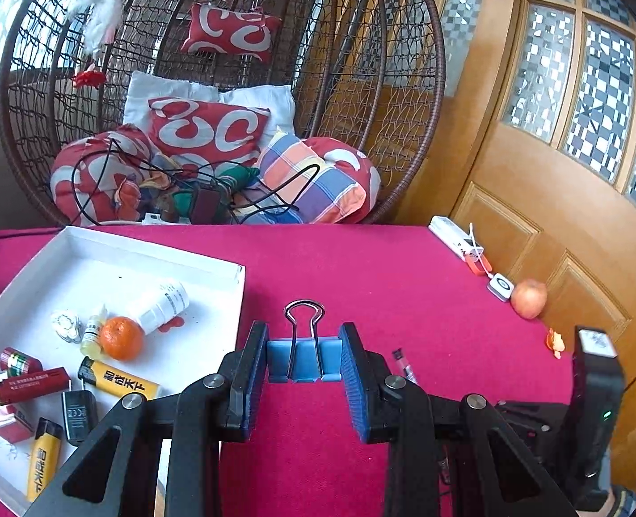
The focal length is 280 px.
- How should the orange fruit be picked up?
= Gently, without squeezing hard
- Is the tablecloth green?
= No, the tablecloth is pink.
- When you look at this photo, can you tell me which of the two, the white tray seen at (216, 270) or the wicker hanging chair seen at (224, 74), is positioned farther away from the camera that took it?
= wicker hanging chair
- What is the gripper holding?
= A blue binder clip
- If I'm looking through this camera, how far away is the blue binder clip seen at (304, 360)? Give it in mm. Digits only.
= 109
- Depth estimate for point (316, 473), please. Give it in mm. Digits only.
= 173
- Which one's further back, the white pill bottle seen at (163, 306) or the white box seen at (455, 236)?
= white box
